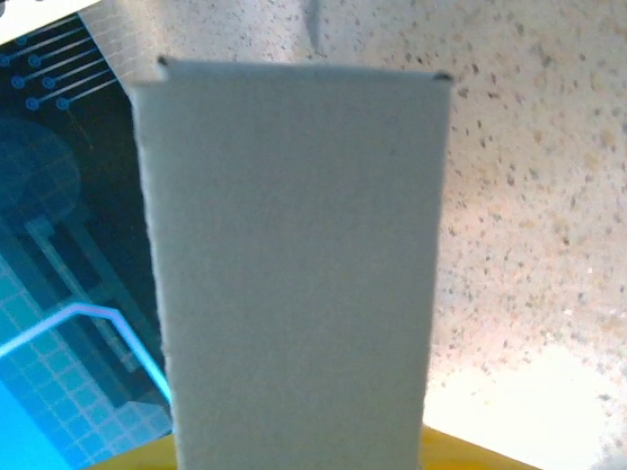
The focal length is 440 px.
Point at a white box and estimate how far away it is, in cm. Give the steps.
Location: (292, 179)
Edges: (158, 297), (431, 308)
Size in pixels = sqrt((431 - 158)^2 + (308 - 297)^2) = 273 px
Actual size ≈ 3.0 cm
Depth = focal length * actual size / size in pixels = 440 * 3.0 / 273 = 4.8 cm
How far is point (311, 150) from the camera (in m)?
0.043
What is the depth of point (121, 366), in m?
0.756
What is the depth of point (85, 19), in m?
0.643
